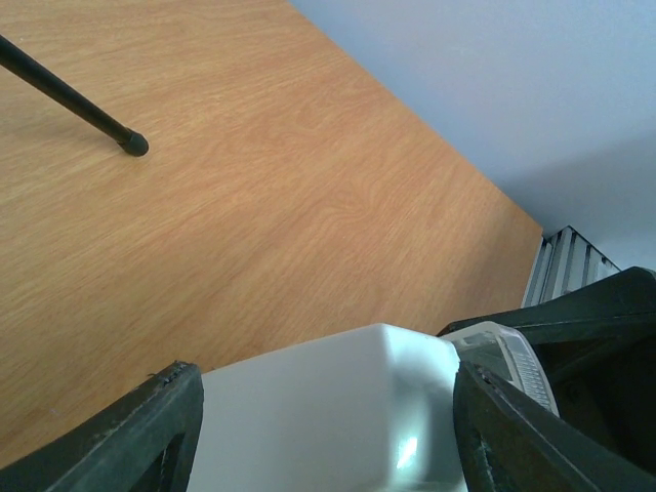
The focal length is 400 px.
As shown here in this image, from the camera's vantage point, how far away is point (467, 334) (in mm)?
116

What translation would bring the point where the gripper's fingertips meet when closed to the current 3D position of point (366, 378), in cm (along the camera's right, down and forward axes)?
(1.0, -0.1, 0.3)

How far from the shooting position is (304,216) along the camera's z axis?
38.7cm

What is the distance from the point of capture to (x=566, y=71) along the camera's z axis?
0.505 meters

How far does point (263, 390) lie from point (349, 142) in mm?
408

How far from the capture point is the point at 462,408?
0.088 metres

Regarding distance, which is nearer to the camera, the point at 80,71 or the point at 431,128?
the point at 80,71

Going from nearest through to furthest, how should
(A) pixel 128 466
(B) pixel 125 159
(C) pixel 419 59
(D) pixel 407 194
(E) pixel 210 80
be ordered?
(A) pixel 128 466, (B) pixel 125 159, (E) pixel 210 80, (D) pixel 407 194, (C) pixel 419 59

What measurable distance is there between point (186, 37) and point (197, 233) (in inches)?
10.50

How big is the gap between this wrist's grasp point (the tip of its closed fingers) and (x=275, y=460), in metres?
0.026

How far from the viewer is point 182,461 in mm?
85

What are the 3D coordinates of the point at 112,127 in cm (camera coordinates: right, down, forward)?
(-15.6, -8.5, 29.3)

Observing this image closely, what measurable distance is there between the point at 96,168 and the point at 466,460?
1.080ft

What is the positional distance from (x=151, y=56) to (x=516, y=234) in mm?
497

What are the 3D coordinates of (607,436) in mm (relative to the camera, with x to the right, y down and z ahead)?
(108, 74, 152)

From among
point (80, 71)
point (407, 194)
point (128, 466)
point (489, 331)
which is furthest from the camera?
point (407, 194)

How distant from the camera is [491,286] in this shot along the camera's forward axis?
460mm

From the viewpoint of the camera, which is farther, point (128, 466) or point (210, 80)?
point (210, 80)

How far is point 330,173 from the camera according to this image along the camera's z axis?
0.438 metres

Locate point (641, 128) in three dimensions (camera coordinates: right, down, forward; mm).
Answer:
(397, -144, 499)

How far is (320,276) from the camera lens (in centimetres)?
35.7

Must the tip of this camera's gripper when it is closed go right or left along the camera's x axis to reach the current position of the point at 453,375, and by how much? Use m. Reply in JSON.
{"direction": "right", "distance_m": 0.033}

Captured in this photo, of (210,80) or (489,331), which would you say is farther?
(210,80)

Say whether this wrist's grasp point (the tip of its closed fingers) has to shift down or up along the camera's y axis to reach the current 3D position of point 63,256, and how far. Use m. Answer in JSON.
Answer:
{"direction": "up", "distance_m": 0.025}

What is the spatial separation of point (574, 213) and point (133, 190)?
599 millimetres

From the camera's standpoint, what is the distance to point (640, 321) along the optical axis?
131 mm

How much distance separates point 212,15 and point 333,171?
0.265 meters
